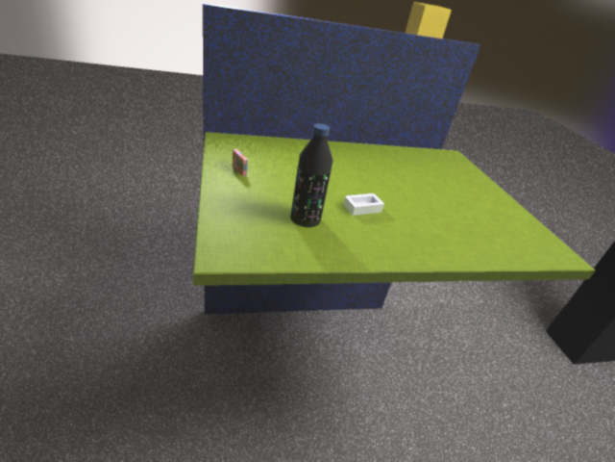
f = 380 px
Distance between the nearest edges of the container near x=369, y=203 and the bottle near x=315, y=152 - 3.2 in
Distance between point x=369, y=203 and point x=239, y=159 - 13.2 in
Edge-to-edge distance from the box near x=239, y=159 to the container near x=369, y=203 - 9.9 in
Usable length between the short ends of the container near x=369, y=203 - 2.5 in
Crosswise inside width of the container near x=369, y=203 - 1.2 in
